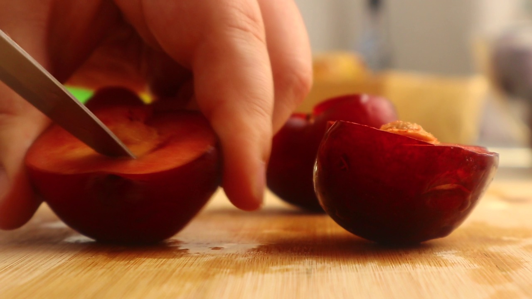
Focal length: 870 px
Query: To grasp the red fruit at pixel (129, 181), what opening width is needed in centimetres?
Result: 5.4 centimetres
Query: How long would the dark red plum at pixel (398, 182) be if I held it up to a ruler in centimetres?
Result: 4.9 centimetres
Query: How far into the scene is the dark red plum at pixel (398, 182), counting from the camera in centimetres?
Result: 24.5 centimetres
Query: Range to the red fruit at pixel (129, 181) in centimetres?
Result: 24.5 centimetres
